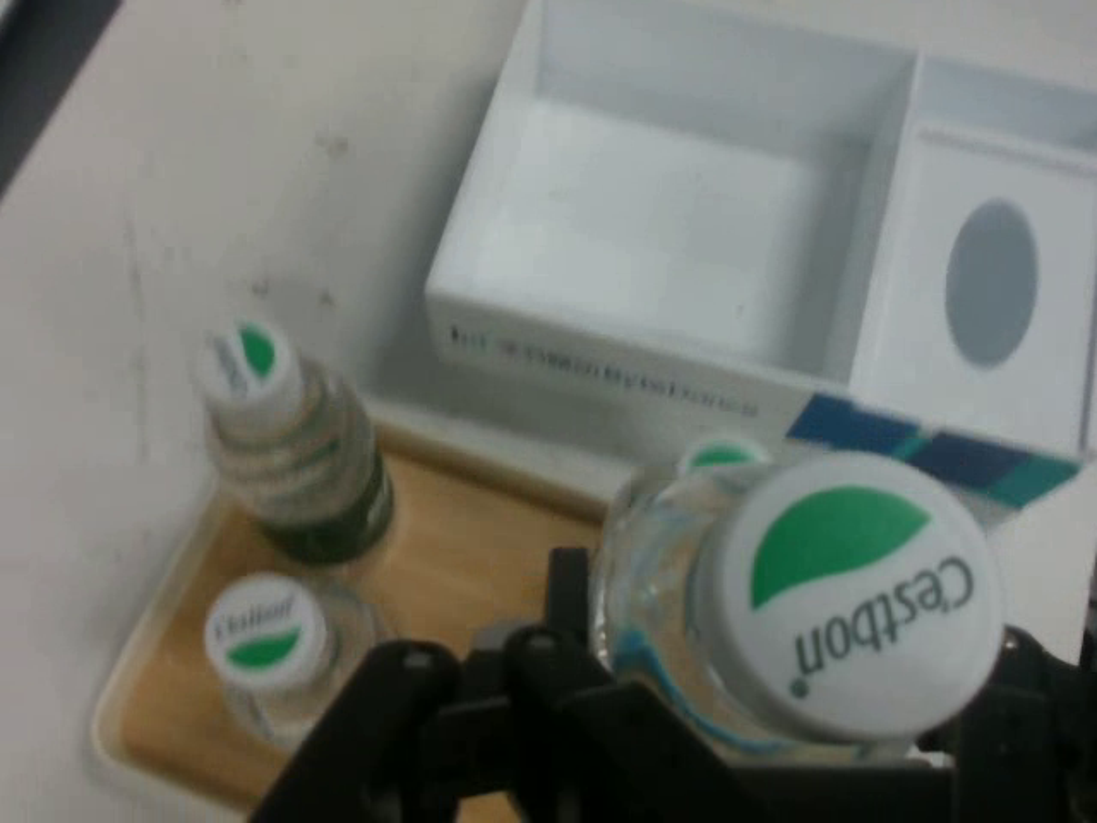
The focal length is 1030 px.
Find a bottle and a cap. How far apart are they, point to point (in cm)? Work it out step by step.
Bottle: at (292, 444), depth ≈ 35.1 cm
Cap: at (847, 592), depth ≈ 12.0 cm
Difference in the image plane ≈ 12.2 cm
Depth difference = 35.1 - 12.0 = 23.1 cm
Straight-line distance = √(difference in the image plane² + depth difference²) = √(12.2² + 23.1²) = 26.1 cm
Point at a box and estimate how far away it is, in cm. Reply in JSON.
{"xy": [797, 240], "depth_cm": 55.5}
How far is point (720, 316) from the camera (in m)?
0.538
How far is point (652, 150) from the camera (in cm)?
57.5
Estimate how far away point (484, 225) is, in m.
0.540
